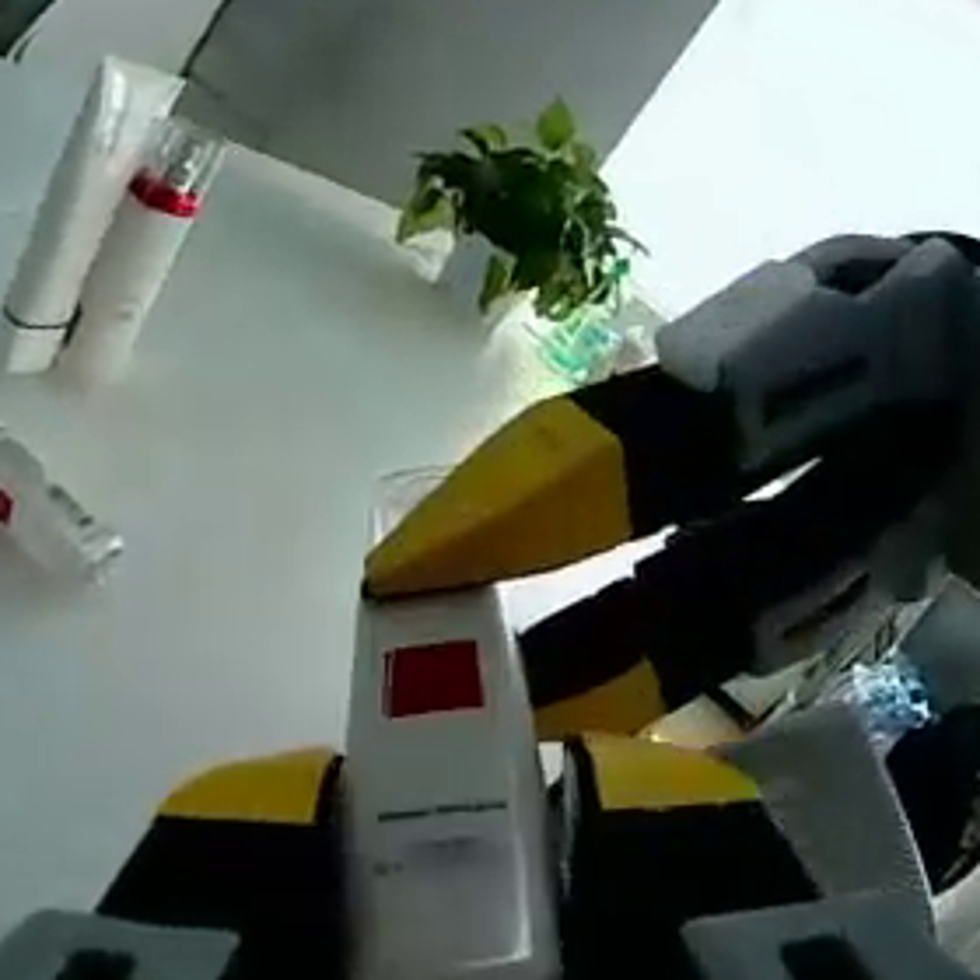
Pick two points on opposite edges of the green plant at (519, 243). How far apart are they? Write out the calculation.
Physical size ~ 34.3 cm
Edges: (468, 132), (553, 316)
Size in pixels = sqrt((553 - 468)**2 + (316 - 132)**2) = 203 px
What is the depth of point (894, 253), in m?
0.127
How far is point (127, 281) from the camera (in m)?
0.383
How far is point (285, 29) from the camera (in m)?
3.082
